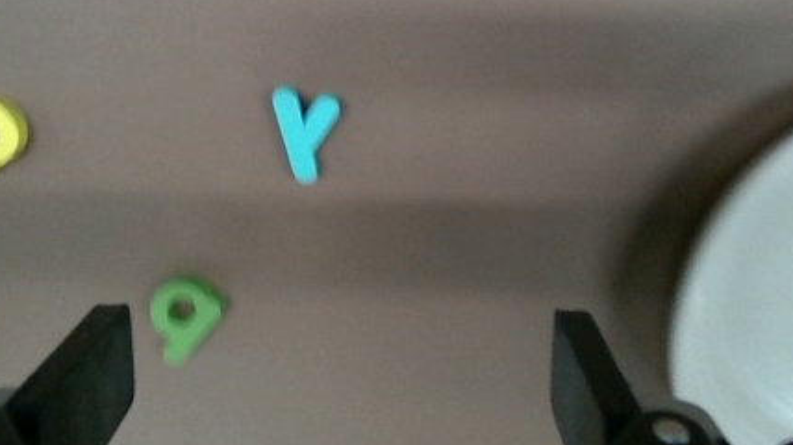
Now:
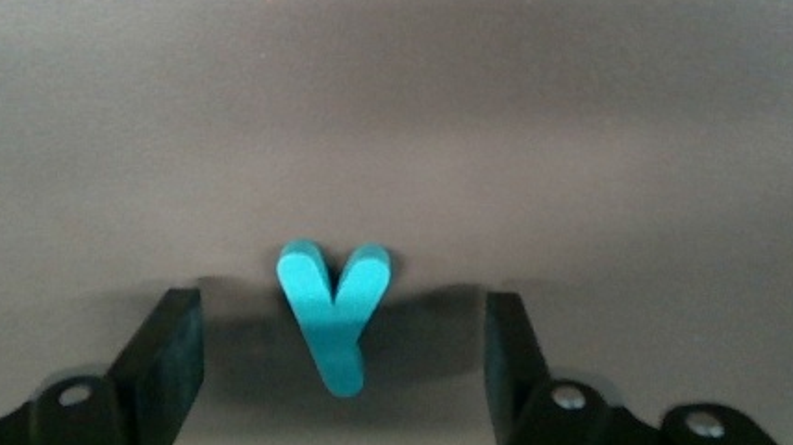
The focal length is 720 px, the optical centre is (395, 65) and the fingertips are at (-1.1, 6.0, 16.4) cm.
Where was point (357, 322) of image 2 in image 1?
[316, 137]
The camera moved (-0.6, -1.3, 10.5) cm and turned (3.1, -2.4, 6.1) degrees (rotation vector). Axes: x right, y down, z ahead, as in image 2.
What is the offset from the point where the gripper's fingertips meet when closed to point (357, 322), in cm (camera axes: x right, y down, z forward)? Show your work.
Match in image 1: (316, 137)
Lens distortion: small
Corrected for the turn = (316, 137) rotated by (-3.1, 2.4, -6.1) degrees = (356, 183)
Disparity in y = 183 - 322 = -139 px
Pixels from centre = 183 - 65 = 118 px
Depth = (focal length × move down - pixels from centre × move ahead) / disparity = (720 × (-1.3) - 118 × 10.5) / (-139) = (-936 - 1239) / (-139) = -2175 / (-139) = 15.6 cm
Right of the camera = (x - centre x) × depth / focal length = (357 - 395) × 15.6 / 720 = -0.8 cm
Down from the camera = (y - centre y) × depth / focal length = (322 - 65) × 15.6 / 720 = 5.6 cm
From the fingertips = (right, down, depth) - fingertips = (-0.8, 5.6, 15.6) - (-1.1, 6.0, 16.4) = (0.3, -0.4, -0.8) cm
Would the fingertips close on that exact spot? yes
